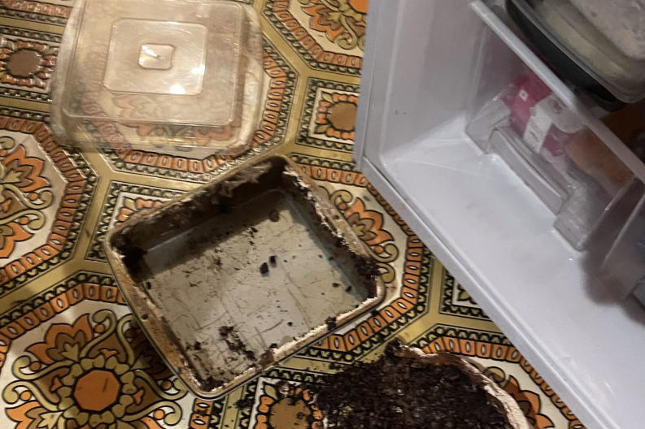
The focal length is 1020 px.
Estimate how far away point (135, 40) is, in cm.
125.8
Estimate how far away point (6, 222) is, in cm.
116.1
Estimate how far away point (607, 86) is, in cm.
92.8
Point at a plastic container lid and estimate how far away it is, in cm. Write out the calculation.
Position in the image: (159, 73)
Edges: (54, 80), (260, 71)
Apparent size = √((260 − 54)² + (80 − 71)²) = 206 px
Real size ≈ 25.2 cm
Distance from the camera = focal length × real size / apparent size = 1020 × 25.2 / 206 = 124.8 cm
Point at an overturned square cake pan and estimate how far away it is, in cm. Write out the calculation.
Position in the image: (241, 274)
Edges: (125, 297), (364, 249)
Apparent size = √((364 − 125)² + (297 − 249)²) = 244 px
Real size ≈ 27.6 cm
Distance from the camera = focal length × real size / apparent size = 1020 × 27.6 / 244 = 115.4 cm
